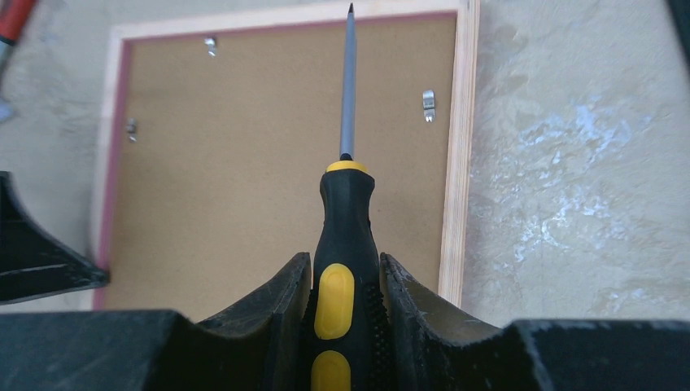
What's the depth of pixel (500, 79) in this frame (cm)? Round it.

25 centimetres

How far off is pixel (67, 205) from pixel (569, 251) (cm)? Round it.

45 centimetres

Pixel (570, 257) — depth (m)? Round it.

0.23 metres

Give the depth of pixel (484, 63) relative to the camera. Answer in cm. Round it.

26 centimetres

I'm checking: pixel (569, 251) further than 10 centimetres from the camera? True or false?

true

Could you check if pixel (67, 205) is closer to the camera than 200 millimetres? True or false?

false

